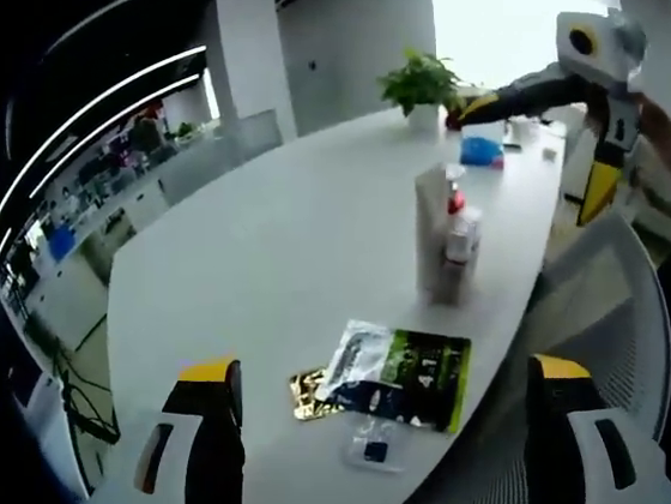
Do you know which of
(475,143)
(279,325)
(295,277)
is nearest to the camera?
(279,325)

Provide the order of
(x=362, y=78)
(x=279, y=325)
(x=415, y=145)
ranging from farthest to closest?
(x=362, y=78), (x=415, y=145), (x=279, y=325)

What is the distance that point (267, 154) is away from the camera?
110.5cm

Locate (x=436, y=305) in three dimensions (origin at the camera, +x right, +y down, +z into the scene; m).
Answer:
(0.134, 0.072, 0.315)

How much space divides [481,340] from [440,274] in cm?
9.9

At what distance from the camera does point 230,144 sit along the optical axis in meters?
1.125

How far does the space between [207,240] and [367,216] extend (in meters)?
0.409

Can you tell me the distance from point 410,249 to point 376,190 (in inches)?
9.23

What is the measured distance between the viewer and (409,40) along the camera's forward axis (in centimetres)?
169.3

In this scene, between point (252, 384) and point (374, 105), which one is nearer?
point (252, 384)

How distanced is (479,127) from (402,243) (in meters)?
0.472

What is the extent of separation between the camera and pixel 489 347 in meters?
0.247

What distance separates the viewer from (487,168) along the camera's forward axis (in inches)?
23.22

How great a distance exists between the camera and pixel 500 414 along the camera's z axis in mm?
185

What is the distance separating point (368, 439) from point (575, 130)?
2295 mm

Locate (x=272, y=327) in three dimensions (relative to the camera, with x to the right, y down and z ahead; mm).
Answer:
(-94, 108, 352)

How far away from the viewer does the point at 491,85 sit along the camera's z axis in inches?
60.09

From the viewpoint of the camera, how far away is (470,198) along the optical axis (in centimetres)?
49.2

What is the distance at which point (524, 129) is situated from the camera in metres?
0.778

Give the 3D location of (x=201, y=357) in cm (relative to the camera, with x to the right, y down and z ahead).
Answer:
(-21.4, 15.8, 33.2)

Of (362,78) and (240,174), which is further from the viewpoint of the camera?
(362,78)

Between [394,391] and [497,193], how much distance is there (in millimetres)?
488

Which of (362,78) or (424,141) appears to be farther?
(362,78)
